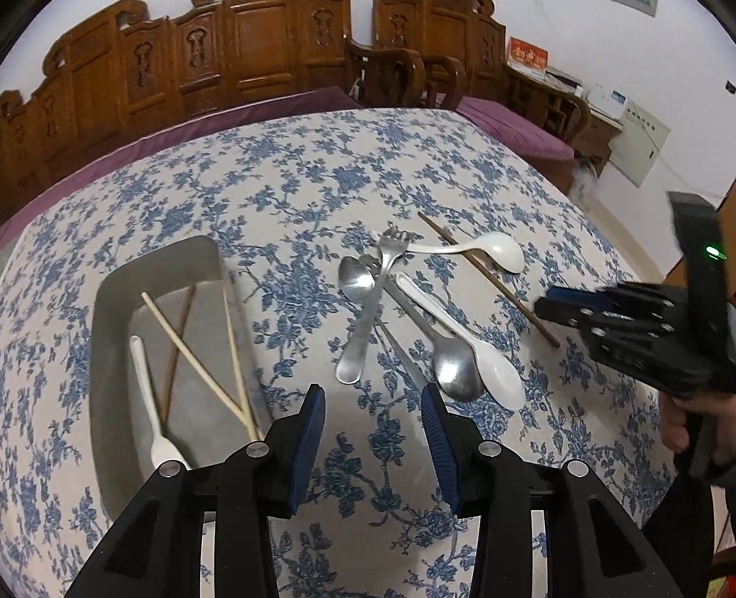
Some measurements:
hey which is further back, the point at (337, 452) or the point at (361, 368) The point at (361, 368)
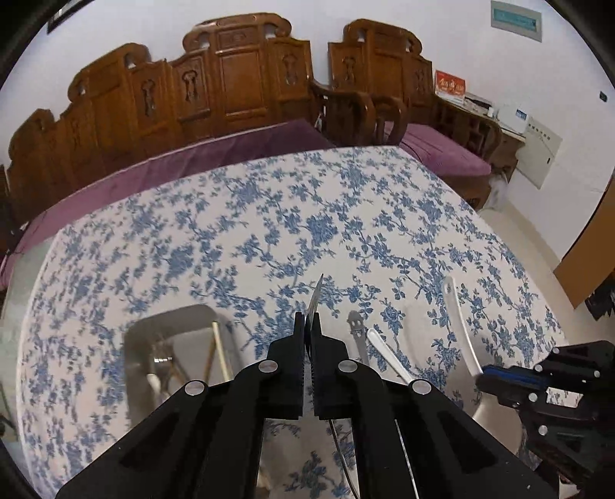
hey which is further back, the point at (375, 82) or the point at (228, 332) The point at (375, 82)
